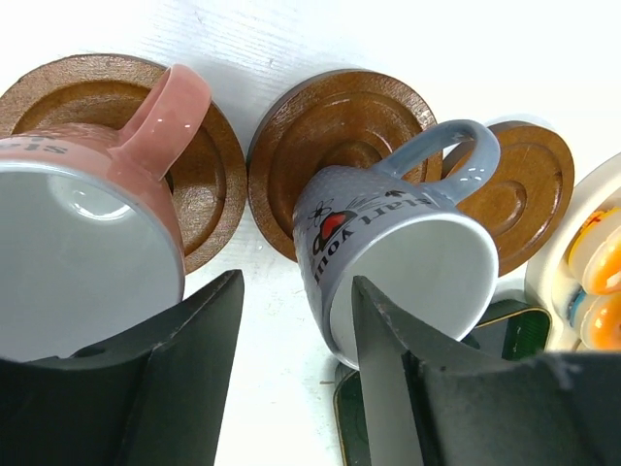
For my depth test, please say which of the pink cup at x=87, y=228 and point x=164, y=349 is the farther object.
=> The pink cup at x=87, y=228.
Checking: how far is the grey cup at x=388, y=248 from my camera right now, in millimetres? Roughly is fine.
=> 178mm.
What's the straight distance from the pink cup at x=87, y=228 over to the grey cup at x=388, y=248, in millimetres? Roughly is fine.
=> 136mm.
Does point x=53, y=325 sit beyond the 280mm mark from the camera? (Y/N)
=> N.
Judge whether point x=304, y=176 lies more than 100mm away from the camera. (Y/N)
=> Y.
Say which is nearer to the lens: point x=48, y=65 or point x=429, y=404.
=> Point x=429, y=404.
